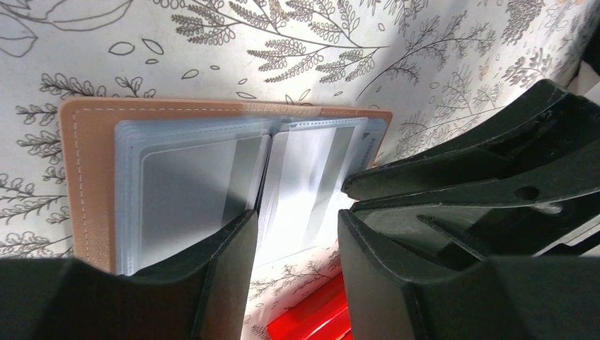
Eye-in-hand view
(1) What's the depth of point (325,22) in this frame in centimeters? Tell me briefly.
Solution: 12.3 cm or so.
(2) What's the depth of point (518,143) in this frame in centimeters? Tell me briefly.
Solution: 15.7 cm or so.
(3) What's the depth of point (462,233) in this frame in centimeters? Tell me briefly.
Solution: 15.5 cm or so.
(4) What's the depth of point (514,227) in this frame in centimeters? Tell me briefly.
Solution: 15.0 cm or so.
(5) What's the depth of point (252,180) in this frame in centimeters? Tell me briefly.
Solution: 14.1 cm or so.
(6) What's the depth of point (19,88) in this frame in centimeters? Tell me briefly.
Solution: 8.0 cm or so.
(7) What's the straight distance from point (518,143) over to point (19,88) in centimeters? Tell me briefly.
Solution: Straight line: 20.3 cm.
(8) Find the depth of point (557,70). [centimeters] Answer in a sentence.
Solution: It's about 32.9 cm away.
